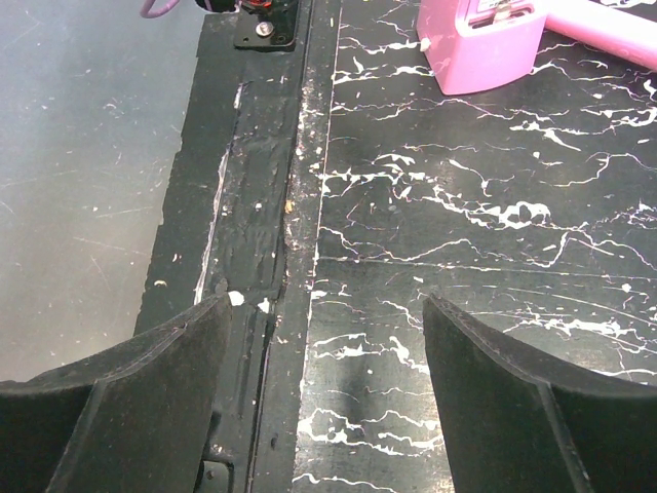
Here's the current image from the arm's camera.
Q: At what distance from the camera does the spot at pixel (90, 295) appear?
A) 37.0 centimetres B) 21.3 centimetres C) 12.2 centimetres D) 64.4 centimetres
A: A)
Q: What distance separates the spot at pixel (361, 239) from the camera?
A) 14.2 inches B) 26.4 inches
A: A)
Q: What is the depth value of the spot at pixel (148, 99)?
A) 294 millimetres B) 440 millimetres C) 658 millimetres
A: B)
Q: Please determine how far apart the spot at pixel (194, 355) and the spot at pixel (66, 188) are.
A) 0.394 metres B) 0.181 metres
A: A)
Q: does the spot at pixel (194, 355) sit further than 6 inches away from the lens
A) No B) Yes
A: A)
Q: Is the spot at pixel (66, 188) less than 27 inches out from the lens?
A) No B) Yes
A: B)
